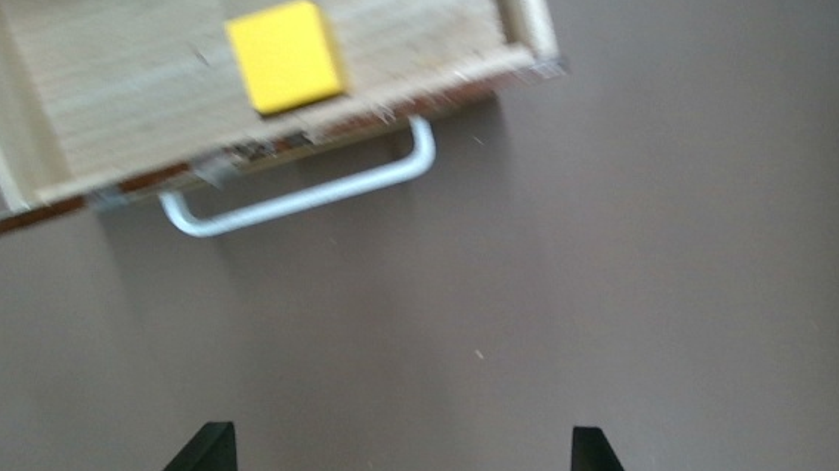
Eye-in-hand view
fingertip-to-yellow block located at (284, 45) displacement: 8.2 centimetres left, then 14.9 centimetres up, then 18.8 centimetres forward
approach-axis distance from the jaw tips to the white handle located at (415, 164): 19.3 centimetres
